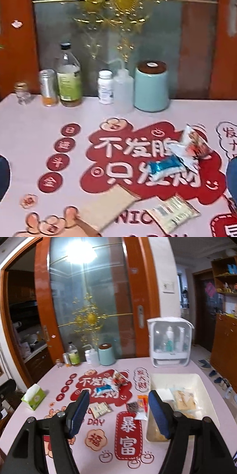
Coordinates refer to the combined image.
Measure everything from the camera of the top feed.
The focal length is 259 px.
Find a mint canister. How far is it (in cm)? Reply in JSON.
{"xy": [151, 86], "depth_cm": 74.5}
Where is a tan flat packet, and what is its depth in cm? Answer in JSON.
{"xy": [111, 204], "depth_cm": 46.0}
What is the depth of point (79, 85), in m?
0.802
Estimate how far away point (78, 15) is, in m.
0.813
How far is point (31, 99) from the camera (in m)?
0.863
